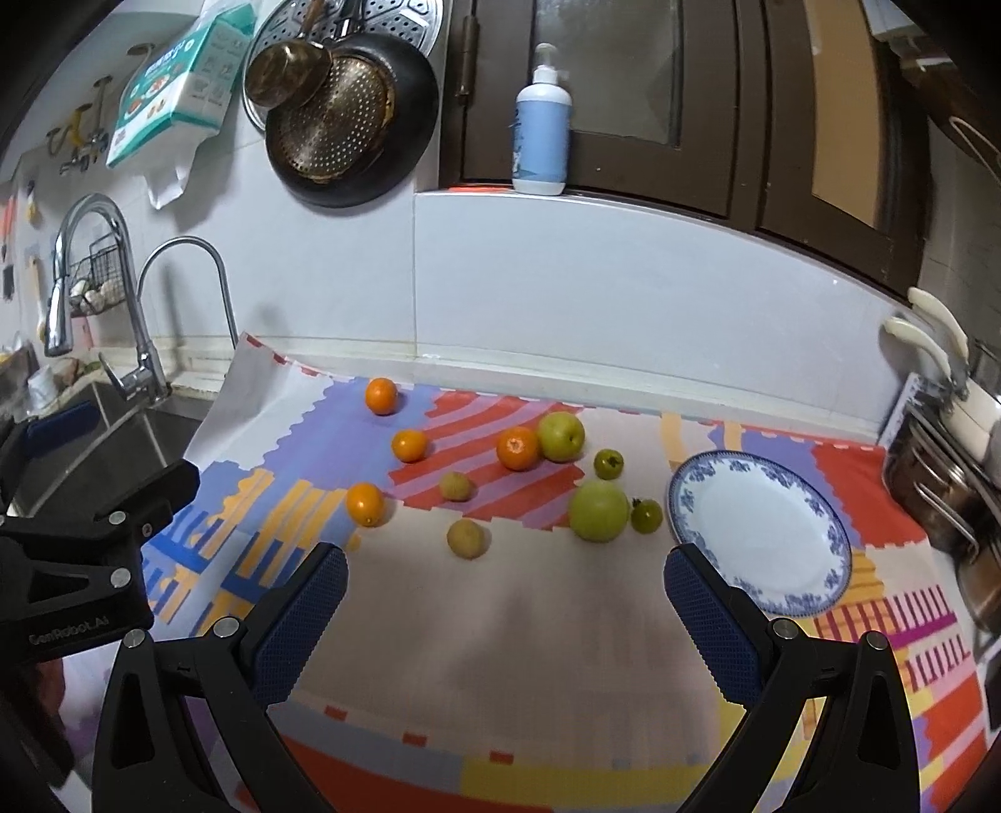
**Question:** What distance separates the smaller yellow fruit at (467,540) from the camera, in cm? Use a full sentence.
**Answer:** The estimated depth of the smaller yellow fruit at (467,540) from the camera is 27.3 cm.

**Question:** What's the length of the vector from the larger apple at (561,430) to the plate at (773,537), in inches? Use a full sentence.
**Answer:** The distance of the larger apple at (561,430) from the plate at (773,537) is about 9.3 in.

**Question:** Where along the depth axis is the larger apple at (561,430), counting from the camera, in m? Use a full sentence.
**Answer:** From where the picture was taken, the larger apple at (561,430) is about 0.358 m away.

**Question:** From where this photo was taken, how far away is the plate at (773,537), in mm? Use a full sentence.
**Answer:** Measured from the camera, the plate at (773,537) is 295 mm away.

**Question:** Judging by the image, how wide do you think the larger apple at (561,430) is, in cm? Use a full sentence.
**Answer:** The width of the larger apple at (561,430) is 4.4 cm.

